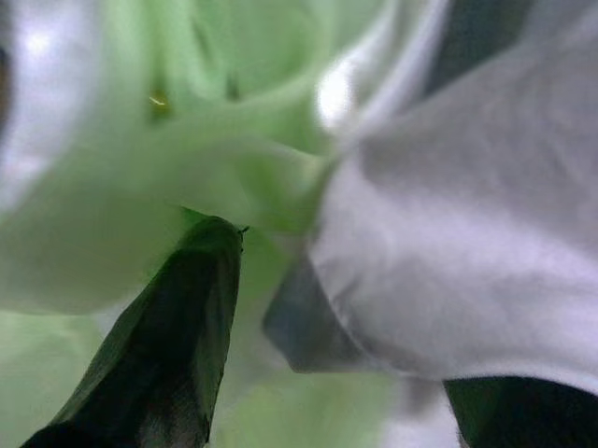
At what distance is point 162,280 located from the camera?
0.230 ft

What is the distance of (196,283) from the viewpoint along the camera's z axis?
6.9 cm

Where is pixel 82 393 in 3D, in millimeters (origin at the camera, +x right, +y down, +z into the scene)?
(-33, 26, 59)

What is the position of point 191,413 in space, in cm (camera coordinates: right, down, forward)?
(-1.8, 3.2, 6.5)

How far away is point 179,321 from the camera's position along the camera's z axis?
0.06m

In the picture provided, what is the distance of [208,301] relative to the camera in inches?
2.71

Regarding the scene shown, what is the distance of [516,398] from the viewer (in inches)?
2.39

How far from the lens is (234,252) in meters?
0.08

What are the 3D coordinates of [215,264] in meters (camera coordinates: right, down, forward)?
(-0.016, 0.008, 0.075)

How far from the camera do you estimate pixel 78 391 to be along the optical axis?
0.197 ft

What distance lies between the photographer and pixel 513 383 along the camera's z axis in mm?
61

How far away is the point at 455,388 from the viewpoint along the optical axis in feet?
0.24
